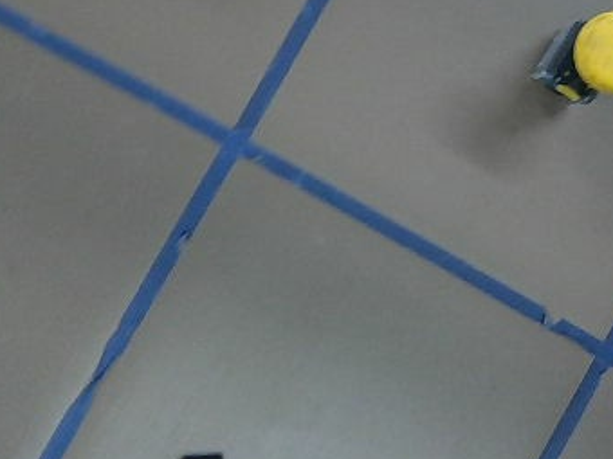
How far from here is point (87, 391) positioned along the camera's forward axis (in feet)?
1.506

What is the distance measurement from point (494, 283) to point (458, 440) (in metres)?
0.089

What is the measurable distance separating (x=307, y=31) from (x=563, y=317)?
0.212 metres

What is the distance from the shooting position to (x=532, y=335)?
1.508 feet

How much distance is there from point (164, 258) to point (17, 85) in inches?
4.50

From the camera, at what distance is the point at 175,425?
1.516 feet

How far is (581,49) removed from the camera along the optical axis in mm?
372

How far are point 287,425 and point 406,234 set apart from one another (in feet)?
0.395

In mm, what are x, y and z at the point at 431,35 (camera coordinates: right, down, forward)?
(67, -105, 439)

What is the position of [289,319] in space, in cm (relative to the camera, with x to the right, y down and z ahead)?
(-0.9, 4.8, 45.6)

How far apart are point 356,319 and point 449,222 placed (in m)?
0.073

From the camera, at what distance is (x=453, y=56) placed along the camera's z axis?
0.440m

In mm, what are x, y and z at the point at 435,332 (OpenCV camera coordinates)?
(71, 56, 458)

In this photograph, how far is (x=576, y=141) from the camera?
1.465 feet

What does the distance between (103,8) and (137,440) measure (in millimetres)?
225

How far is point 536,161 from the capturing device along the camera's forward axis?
44.8 centimetres

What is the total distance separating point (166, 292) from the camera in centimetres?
45.3

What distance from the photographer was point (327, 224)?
450mm
